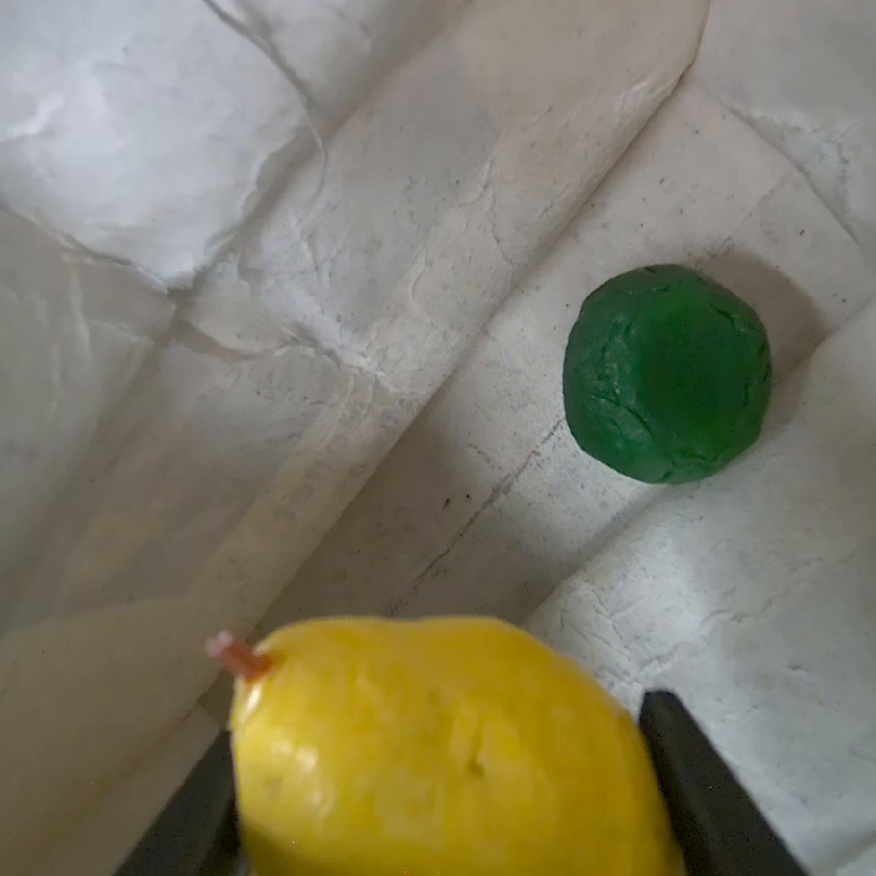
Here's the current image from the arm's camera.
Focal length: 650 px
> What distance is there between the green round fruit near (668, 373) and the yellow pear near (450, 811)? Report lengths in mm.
158
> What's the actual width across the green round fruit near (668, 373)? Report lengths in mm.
65
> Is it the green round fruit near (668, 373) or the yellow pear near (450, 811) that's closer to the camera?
yellow pear
